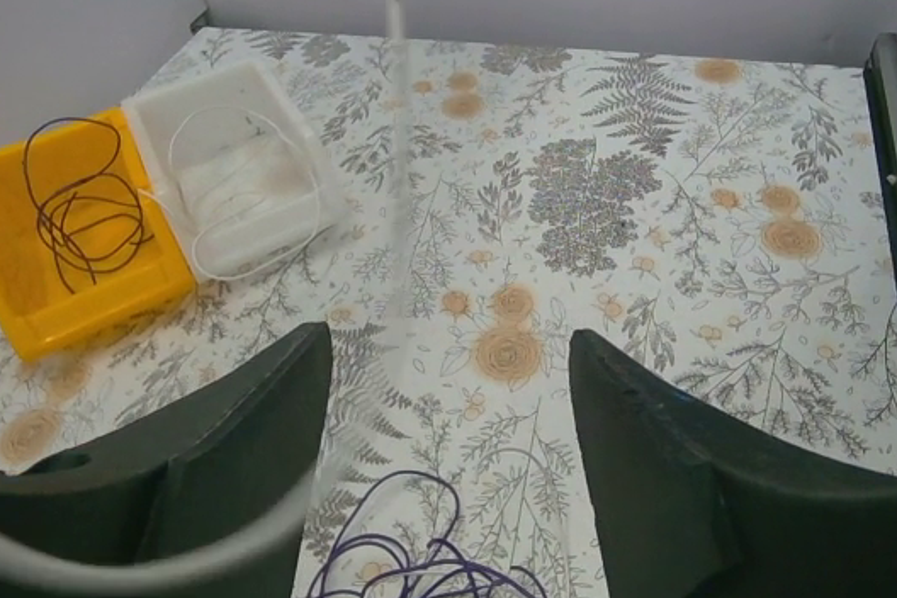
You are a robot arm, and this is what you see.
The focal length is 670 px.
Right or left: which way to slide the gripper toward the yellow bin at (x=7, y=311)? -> Left.
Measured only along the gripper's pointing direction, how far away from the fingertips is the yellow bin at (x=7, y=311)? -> 6.5 inches.
